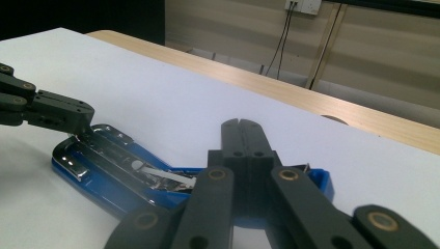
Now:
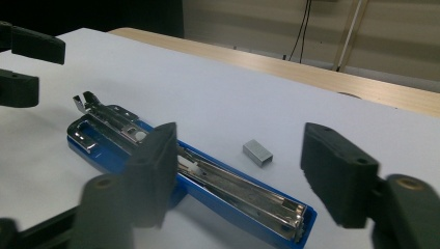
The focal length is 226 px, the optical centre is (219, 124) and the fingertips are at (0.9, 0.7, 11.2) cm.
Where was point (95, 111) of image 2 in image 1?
[88, 140]
